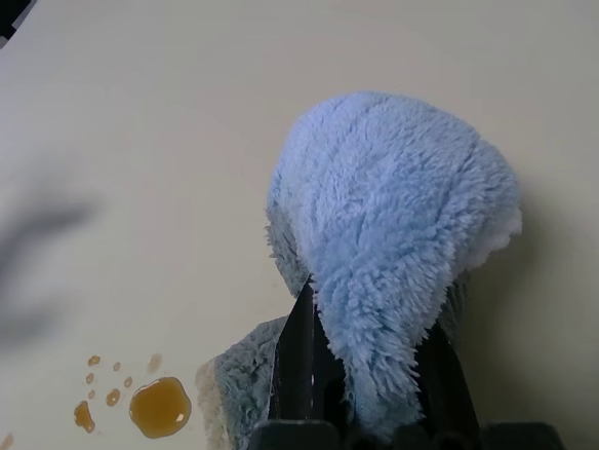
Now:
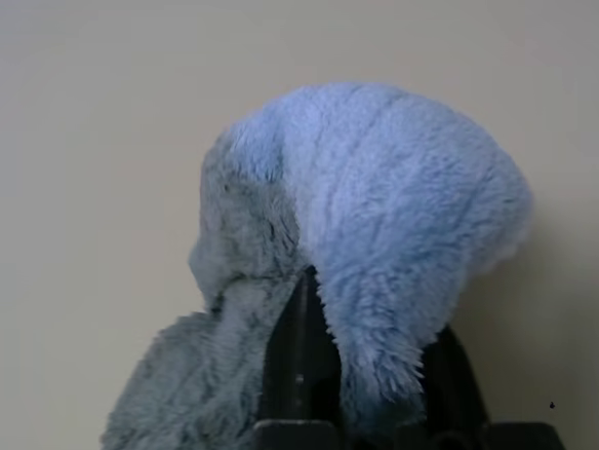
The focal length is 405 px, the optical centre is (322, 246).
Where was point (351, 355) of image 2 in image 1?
moved
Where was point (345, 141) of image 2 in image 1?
moved
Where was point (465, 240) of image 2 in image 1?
moved
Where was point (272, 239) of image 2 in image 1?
moved
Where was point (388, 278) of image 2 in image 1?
moved
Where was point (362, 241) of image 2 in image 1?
moved
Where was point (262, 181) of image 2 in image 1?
moved
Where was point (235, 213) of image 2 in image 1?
moved
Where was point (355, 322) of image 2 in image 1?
moved
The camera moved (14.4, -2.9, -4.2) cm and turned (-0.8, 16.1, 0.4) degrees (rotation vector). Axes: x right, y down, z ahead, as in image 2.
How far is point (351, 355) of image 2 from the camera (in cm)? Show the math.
Match in image 1: it moved, so can't triangulate
Depth by eye ≈ 7.8 cm
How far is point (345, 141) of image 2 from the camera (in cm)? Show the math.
Match in image 1: it moved, so can't triangulate
Depth by eye ≈ 8.8 cm
